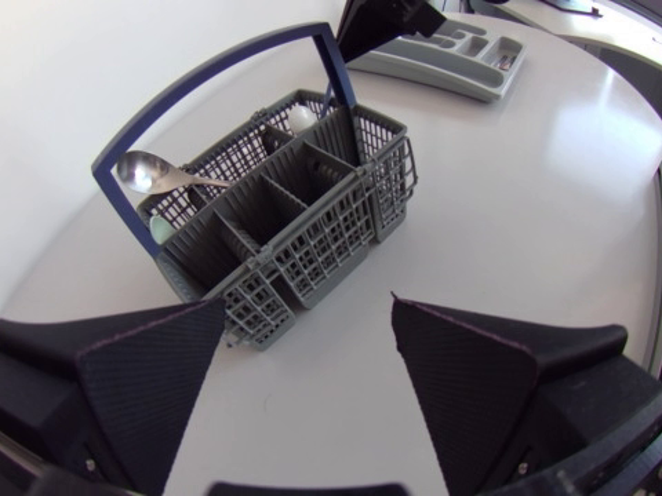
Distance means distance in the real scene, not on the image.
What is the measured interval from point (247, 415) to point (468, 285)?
0.779 feet

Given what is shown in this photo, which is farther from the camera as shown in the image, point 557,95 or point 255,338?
point 557,95

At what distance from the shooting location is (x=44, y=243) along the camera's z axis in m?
0.461

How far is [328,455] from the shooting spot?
22.1cm

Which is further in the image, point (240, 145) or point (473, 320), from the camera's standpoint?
point (240, 145)

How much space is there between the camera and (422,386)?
0.087 metres

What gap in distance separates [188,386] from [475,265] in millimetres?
281

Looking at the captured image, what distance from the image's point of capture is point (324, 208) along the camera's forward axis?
21.9 cm

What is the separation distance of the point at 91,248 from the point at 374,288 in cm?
46.9

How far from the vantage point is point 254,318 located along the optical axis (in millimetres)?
233

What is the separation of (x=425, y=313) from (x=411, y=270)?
22.2cm

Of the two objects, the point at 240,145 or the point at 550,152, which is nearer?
the point at 240,145

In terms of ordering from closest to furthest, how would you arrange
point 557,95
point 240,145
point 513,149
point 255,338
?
point 255,338, point 240,145, point 513,149, point 557,95

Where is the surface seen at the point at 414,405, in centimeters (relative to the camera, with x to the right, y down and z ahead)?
(7.1, 13.2, 23.2)

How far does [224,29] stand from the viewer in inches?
22.54

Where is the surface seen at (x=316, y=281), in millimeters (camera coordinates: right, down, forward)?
(-12, 29, 268)

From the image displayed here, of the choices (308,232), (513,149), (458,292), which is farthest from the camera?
(513,149)

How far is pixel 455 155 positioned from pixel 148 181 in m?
0.359

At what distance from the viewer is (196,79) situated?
0.538ft

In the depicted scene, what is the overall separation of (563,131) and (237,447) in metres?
0.579

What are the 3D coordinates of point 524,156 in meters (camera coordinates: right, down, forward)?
(0.262, -0.116, 0.348)

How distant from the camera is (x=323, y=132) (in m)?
0.272

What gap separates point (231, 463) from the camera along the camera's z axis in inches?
8.86
